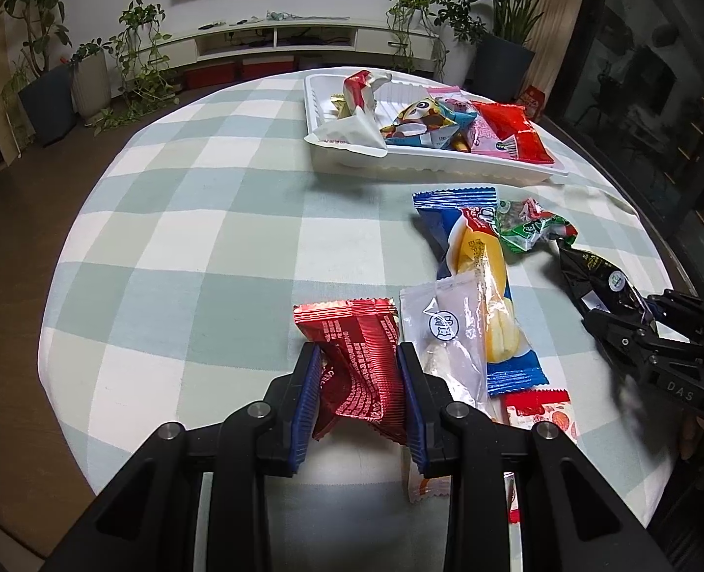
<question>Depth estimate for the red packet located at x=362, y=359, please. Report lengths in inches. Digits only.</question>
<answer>4.7</answer>
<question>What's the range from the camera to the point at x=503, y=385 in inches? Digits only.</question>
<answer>5.3</answer>
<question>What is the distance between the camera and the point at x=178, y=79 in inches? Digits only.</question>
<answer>52.8</answer>
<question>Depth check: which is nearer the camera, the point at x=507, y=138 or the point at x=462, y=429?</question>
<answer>point at x=462, y=429</answer>
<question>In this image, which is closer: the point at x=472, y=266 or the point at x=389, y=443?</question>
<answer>point at x=389, y=443</answer>
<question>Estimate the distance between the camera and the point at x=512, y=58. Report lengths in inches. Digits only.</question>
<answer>56.5</answer>
